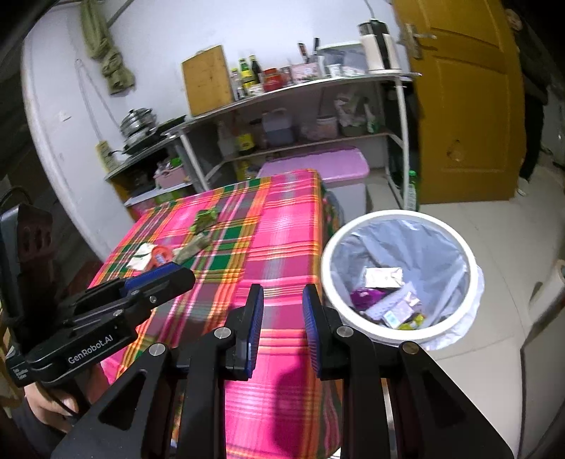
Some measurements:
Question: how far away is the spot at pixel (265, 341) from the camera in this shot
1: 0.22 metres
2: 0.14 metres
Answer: 1

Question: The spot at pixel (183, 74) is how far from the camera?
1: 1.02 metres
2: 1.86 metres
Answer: 1

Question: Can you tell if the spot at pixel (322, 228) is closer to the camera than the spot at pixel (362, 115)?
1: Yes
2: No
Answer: 1

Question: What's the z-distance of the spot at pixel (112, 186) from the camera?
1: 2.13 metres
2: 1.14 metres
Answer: 2

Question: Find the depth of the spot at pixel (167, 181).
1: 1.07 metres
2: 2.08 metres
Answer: 1

